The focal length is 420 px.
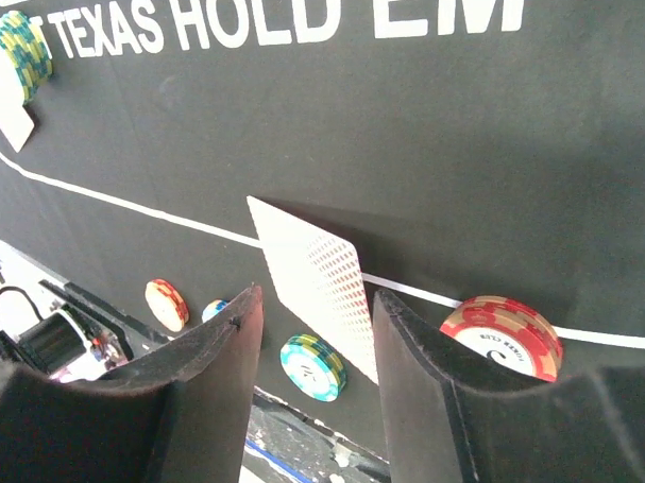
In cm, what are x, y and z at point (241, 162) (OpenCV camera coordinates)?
(-3.7, -3.6, 19.1)

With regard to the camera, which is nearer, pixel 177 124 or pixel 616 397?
pixel 616 397

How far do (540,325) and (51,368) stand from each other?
52.2 centimetres

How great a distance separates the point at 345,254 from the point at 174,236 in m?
0.14

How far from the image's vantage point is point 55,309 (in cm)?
54.6

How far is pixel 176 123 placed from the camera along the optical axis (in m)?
0.21

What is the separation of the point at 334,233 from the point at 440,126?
67 mm

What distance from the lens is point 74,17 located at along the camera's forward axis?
0.21 metres

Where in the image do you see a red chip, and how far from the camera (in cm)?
(504, 337), 13.6 cm

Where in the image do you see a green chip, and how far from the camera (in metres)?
[313, 367], 0.223 metres

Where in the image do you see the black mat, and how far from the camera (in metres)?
[425,142], 0.134 metres

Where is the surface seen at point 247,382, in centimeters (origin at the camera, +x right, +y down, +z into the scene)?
(-2.2, 4.1, 12.2)

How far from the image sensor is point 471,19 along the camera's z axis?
0.11 metres

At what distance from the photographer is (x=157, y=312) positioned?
31.8 centimetres

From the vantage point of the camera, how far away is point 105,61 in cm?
21.6

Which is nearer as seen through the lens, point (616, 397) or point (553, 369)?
point (616, 397)

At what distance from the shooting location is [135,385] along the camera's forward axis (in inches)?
2.45

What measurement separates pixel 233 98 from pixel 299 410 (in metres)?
0.21

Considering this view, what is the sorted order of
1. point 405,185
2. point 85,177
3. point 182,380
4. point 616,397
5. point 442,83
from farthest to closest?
point 85,177, point 405,185, point 442,83, point 182,380, point 616,397

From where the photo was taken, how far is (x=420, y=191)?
14.3 cm
